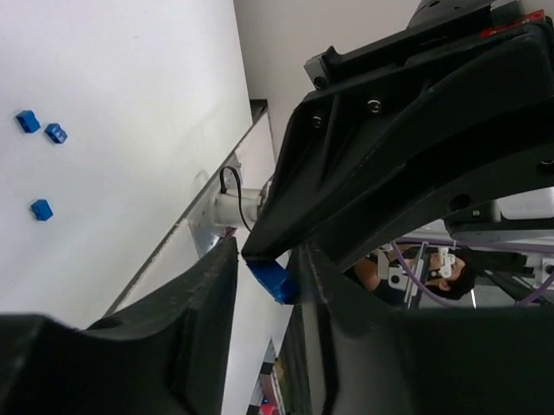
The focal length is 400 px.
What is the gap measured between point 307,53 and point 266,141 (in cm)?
20.9

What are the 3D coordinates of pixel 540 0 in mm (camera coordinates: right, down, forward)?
(89, -70, 130)

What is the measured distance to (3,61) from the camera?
0.981 feet

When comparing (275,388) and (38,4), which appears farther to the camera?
(275,388)

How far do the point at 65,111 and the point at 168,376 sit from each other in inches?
14.23

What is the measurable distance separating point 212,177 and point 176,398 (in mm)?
593

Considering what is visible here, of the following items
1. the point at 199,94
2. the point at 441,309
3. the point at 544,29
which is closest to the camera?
the point at 441,309

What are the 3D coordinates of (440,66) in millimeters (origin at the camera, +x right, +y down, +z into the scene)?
(60, -52, 142)

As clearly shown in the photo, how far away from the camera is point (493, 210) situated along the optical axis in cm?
45.6

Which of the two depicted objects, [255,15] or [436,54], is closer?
[436,54]

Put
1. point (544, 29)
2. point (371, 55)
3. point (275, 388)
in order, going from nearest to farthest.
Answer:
point (544, 29) < point (371, 55) < point (275, 388)

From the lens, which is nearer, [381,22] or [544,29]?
[544,29]

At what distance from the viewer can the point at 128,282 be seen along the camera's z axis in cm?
45.9

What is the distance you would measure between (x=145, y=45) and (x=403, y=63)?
0.386 meters

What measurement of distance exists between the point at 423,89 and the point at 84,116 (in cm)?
33.8

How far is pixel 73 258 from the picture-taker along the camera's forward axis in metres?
0.377

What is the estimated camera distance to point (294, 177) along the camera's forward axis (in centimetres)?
17.1

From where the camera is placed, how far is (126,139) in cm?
44.1

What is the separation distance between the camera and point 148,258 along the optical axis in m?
0.494

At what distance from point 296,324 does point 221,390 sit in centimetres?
116.5

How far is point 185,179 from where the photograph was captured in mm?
572

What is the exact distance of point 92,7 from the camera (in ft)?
1.251

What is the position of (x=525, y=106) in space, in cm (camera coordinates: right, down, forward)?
(8.5, -3.4, 13.2)
